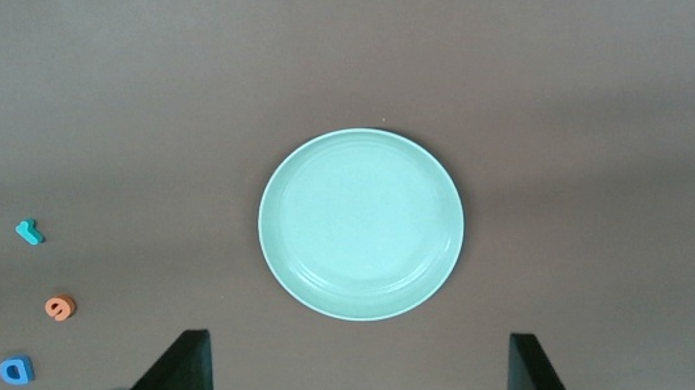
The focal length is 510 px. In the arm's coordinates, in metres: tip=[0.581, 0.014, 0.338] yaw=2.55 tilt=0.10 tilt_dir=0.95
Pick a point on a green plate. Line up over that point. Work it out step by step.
Green plate: at (361, 224)
Spot straight below the gripper: (384, 149)
Offset right in the picture ≈ -0.024 m
Offset up in the picture ≈ -0.077 m
Picture right, in the arm's axes = (cos(yaw), sin(yaw)) = (cos(2.55), sin(2.55)) = (-0.830, 0.558)
Picture up, in the arm's axes = (-sin(yaw), cos(yaw)) = (-0.558, -0.830)
Move = offset right × picture right + offset up × picture up = -0.024 × (-0.830, 0.558) + (-0.077) × (-0.558, -0.830) = (0.063, 0.051) m
Goal = tip + move = (0.581, 0.014) + (0.063, 0.051) = (0.644, 0.065) m
Length of the move = √(0.063² + 0.051²) = 0.081 m
Lined up to begin with (within 0.02 m)? 0.081 ≥ 0.02, so no
